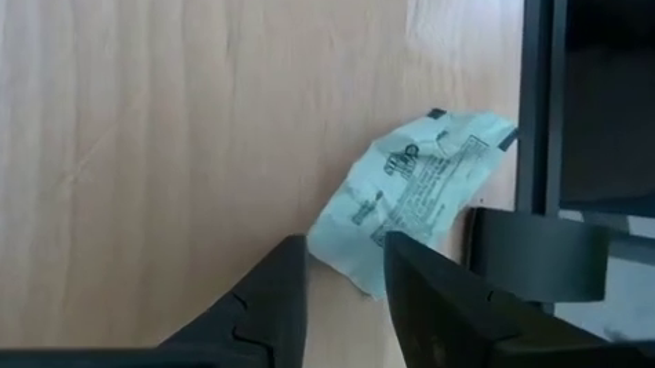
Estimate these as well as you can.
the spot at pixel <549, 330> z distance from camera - 63 millimetres
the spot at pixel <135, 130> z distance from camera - 85 millimetres
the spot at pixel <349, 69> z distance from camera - 103 millimetres
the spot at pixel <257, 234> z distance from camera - 96 millimetres
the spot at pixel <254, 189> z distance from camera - 95 millimetres
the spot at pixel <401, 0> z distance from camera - 108 millimetres
